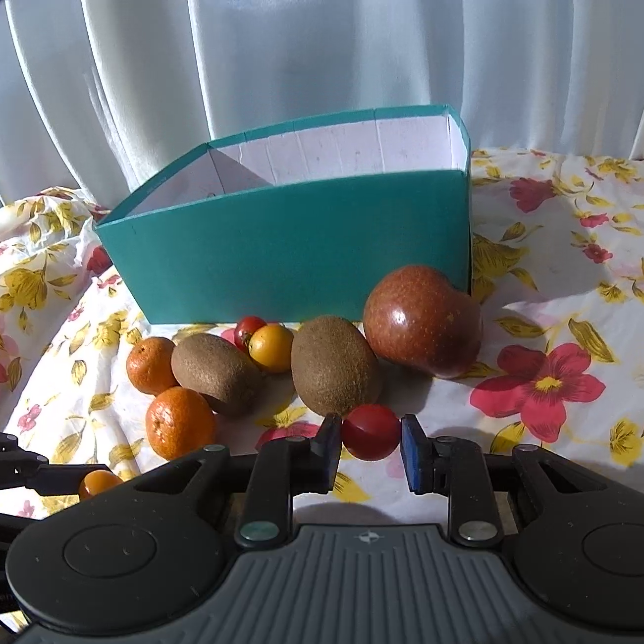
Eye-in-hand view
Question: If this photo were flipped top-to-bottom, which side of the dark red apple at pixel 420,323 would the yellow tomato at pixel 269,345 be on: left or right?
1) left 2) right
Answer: 1

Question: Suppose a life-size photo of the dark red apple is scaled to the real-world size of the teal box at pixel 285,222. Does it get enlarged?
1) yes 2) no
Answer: 1

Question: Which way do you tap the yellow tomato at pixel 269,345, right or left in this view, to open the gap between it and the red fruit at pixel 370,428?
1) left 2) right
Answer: 1

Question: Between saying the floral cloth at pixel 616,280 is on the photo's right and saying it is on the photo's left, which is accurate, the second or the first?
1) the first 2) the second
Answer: 1

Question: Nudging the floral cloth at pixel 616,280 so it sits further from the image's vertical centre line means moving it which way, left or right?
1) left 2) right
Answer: 2

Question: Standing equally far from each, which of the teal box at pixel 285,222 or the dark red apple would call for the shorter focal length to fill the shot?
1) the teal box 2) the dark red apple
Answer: 1

